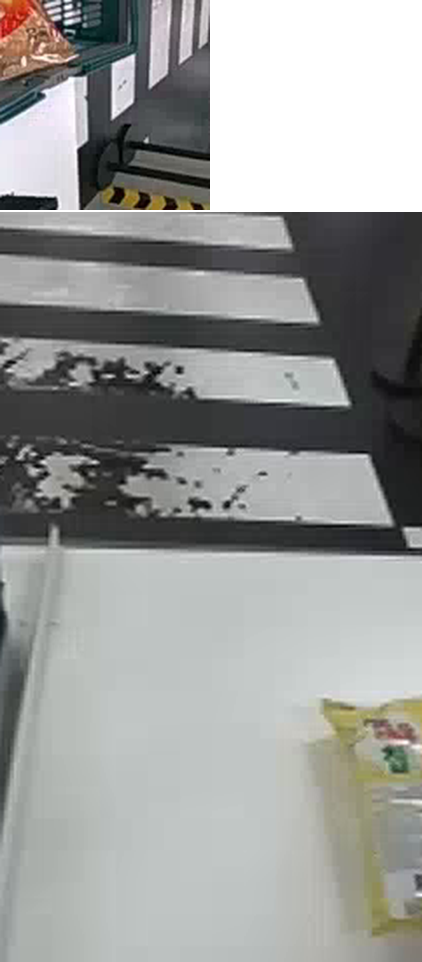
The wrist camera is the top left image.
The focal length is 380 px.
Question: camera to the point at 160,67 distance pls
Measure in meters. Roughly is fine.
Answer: 3.54 meters

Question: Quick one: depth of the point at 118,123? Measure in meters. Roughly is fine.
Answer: 2.85 meters

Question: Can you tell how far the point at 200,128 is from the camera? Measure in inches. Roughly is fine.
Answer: 233 inches

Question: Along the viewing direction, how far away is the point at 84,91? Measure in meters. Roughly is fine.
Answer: 2.32 meters

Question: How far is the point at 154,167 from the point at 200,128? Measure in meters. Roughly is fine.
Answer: 2.96 meters

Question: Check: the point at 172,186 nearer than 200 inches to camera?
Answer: yep

